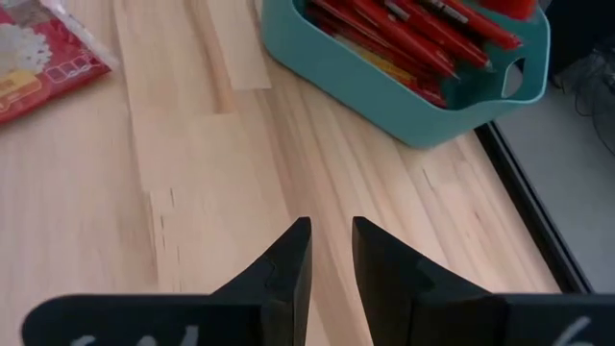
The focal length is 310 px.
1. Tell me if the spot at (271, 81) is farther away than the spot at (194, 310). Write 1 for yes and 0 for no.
1
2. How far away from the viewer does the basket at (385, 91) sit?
I'd estimate 28.8 centimetres.
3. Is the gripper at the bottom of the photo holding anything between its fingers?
No, the gripper's fingers are apart with nothing held between them.
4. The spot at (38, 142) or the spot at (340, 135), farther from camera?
the spot at (340, 135)
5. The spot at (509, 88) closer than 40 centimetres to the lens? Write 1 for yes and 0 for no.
1
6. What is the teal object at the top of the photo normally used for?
Holding and carrying small items
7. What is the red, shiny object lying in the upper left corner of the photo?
A red plastic packet
